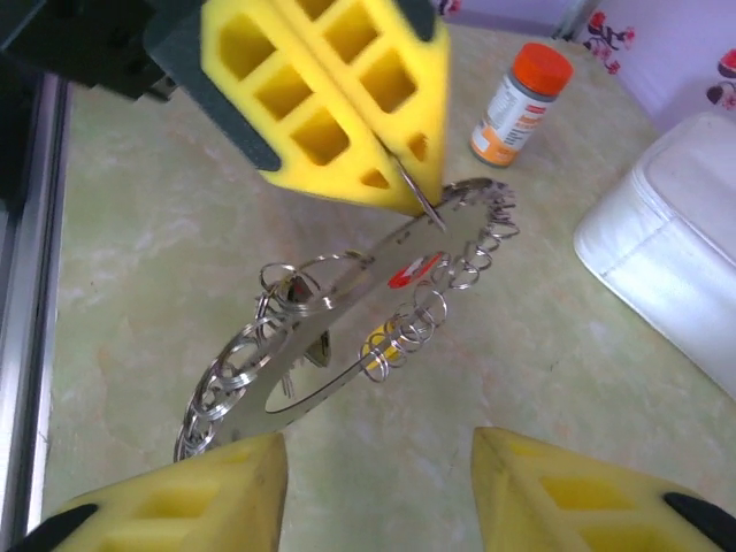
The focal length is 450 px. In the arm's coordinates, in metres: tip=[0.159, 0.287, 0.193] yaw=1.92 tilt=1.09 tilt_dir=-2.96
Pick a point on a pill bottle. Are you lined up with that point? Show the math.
Pill bottle: pixel (541, 71)
Spot straight below the gripper: (276, 543)
Offset right in the picture ≈ 0.174 m
Offset up in the picture ≈ 0.341 m
Picture right, in the arm's axes = (cos(yaw), sin(yaw)) = (cos(1.92), sin(1.92)) = (-0.342, 0.940)
Picture up, in the arm's axes = (-sin(yaw), cos(yaw)) = (-0.940, -0.342)
Move = offset right × picture right + offset up × picture up = 0.174 × (-0.342, 0.940) + 0.341 × (-0.940, -0.342) = (-0.380, 0.047) m
New position = tip + move = (0.159, 0.287) + (-0.380, 0.047) = (-0.221, 0.334) m
Distance to move = √((-0.380)² + 0.047²) = 0.383 m
Lined up (within 0.02 m)? 0.383 ≥ 0.02, so no
